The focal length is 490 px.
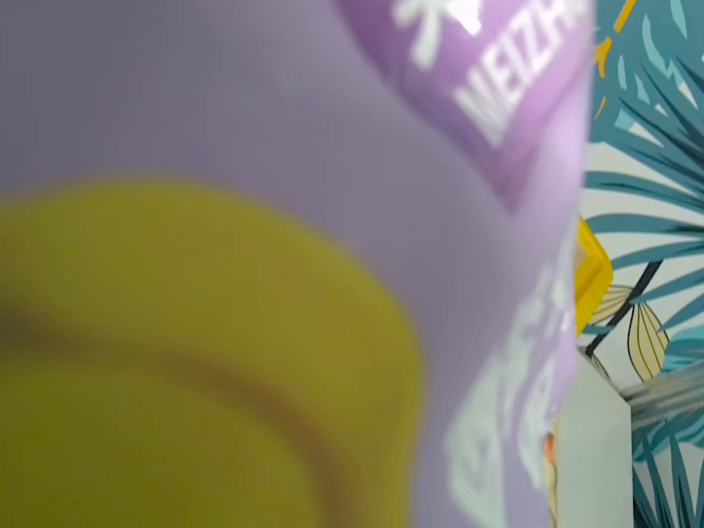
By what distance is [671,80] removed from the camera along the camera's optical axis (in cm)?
45.7

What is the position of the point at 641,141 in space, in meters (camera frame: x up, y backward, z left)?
(0.128, -0.502, -0.325)

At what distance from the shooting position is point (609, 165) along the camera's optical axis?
1.738 feet

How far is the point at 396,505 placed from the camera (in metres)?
0.061

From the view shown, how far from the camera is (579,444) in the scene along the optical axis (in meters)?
0.562

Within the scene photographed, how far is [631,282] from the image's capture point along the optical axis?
23.61 inches

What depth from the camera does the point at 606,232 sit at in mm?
577

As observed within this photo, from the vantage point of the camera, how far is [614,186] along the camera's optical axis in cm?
54.1

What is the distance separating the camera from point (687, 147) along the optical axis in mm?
486

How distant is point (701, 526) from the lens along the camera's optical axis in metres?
0.531
